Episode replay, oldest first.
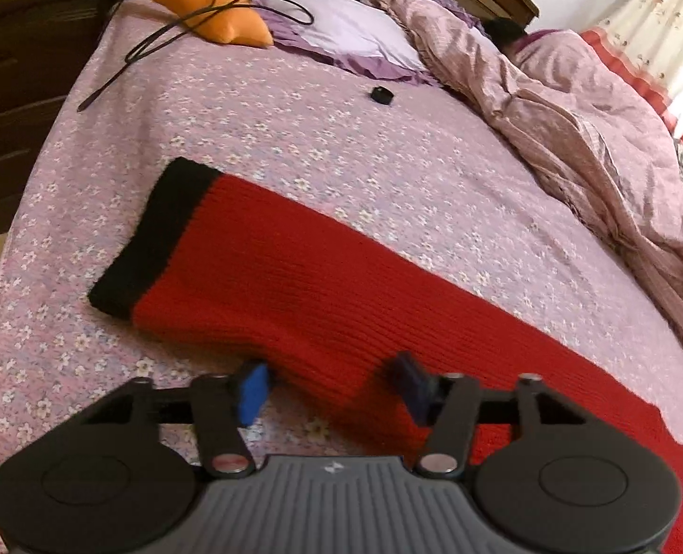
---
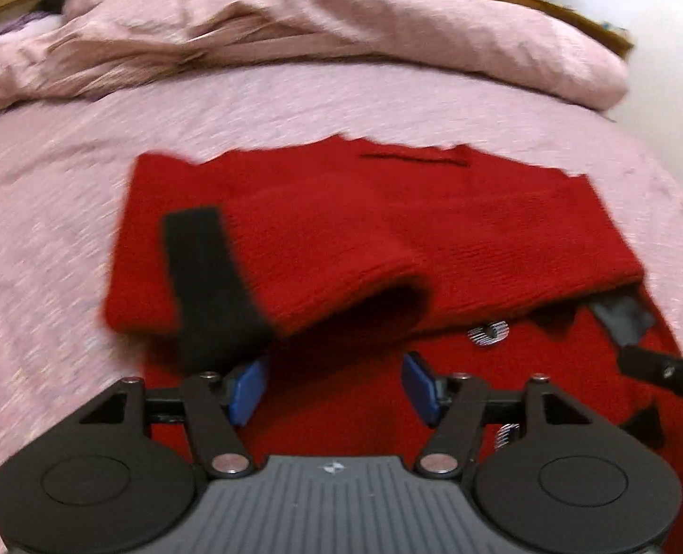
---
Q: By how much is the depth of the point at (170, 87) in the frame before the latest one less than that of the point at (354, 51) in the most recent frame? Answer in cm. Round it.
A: 29 centimeters
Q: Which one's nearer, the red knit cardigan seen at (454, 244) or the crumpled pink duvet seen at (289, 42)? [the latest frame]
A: The red knit cardigan
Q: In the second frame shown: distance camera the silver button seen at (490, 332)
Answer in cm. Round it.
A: 21 centimeters
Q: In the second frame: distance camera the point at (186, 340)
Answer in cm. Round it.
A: 13 centimeters
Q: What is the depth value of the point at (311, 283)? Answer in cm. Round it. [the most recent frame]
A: 15 centimeters
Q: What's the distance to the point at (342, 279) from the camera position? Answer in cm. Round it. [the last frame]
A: 15 centimeters
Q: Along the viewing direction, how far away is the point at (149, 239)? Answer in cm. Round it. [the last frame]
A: 18 centimeters
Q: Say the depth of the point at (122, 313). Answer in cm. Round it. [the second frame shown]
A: 15 centimeters
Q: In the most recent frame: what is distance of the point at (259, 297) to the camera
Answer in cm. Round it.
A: 15 centimeters
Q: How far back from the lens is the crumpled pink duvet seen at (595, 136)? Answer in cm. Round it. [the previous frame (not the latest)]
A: 47 centimeters
